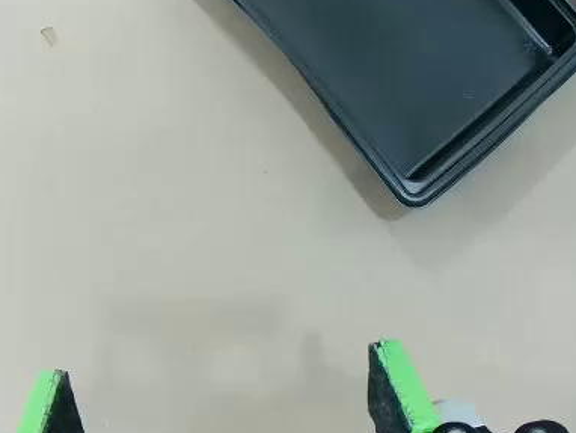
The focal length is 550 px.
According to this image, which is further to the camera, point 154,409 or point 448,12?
point 448,12

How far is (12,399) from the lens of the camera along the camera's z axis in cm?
23.9

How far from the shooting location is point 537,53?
260mm

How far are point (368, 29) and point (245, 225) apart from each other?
0.380 ft

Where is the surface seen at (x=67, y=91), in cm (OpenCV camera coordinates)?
(-11.3, -6.4, 25.8)

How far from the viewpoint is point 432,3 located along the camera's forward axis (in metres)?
0.264

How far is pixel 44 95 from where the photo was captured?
10.16 inches

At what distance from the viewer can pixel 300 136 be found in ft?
0.841

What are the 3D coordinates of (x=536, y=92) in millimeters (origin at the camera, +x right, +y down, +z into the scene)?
(115, -55, 228)

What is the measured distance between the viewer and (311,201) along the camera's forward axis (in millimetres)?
253

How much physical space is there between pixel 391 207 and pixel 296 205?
0.146 ft

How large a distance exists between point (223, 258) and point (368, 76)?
11.2 cm

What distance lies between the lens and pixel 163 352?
9.58 inches

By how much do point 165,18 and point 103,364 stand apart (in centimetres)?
17.6

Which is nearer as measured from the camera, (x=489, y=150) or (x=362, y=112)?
(x=489, y=150)

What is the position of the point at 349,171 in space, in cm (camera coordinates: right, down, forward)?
(2.9, -2.1, 25.4)

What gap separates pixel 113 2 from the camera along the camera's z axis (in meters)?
0.265

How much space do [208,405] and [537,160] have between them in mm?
200

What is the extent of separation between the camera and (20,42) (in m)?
0.262

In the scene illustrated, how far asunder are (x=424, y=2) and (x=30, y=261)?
0.240 meters
